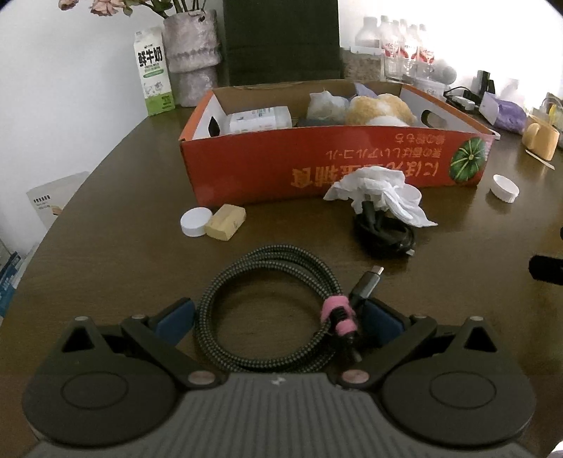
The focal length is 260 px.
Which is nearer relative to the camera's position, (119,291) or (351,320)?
(351,320)

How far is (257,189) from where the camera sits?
0.749ft

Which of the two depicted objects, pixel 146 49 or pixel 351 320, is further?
pixel 146 49

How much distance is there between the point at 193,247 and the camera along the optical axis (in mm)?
208

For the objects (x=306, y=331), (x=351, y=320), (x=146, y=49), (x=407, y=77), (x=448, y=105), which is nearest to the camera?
(x=351, y=320)

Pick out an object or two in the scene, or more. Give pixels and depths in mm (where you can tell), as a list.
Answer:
- yellow eraser (226, 221): 209 mm
- plush toy (380, 107): 268 mm
- coiled braided cable (260, 302)
- white cap (195, 221): 215 mm
- crumpled white tissue (380, 192): 184 mm
- milk carton (154, 72): 491 mm

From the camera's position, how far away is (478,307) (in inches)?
5.69

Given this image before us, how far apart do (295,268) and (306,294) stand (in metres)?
0.019

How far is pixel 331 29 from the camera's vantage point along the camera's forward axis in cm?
43.8

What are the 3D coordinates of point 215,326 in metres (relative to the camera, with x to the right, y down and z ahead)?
(-0.040, 0.057, 0.155)

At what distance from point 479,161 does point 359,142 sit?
16.3cm

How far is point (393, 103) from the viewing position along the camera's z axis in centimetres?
28.3

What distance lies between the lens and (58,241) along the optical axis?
0.228m

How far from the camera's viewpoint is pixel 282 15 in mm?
421

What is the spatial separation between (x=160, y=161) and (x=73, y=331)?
0.322m

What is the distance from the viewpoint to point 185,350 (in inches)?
5.53

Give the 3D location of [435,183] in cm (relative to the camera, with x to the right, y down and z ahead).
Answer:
(16.9, -5.7, 24.5)

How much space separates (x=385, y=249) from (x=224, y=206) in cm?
13.6
